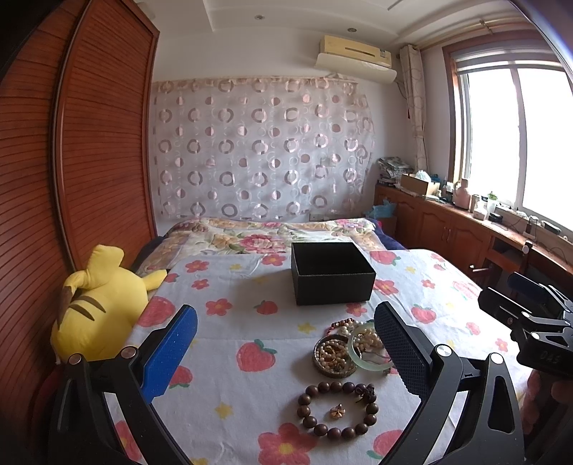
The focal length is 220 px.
the surface at [347, 135] camera depth = 2.00 m
the surface at [158, 169] z distance from camera = 1.86 m
less depth (the surface at [337, 366] vs the surface at [369, 132]) = the surface at [337, 366]
the surface at [106, 327] z distance from camera = 0.38 m
